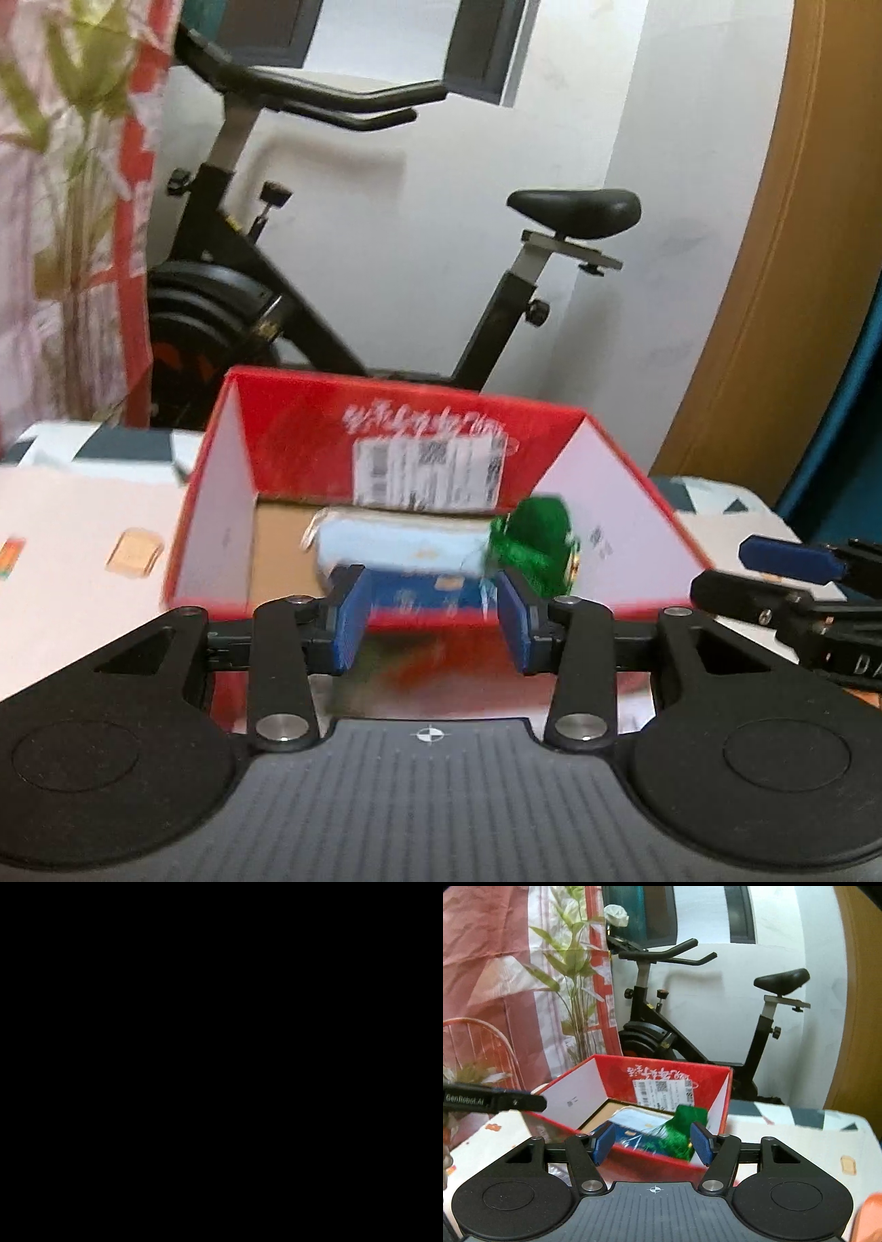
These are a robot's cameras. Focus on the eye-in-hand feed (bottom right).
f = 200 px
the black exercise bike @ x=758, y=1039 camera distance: 76.2 centimetres
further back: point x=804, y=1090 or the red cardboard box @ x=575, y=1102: point x=804, y=1090
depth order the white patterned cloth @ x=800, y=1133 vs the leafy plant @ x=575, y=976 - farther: the leafy plant
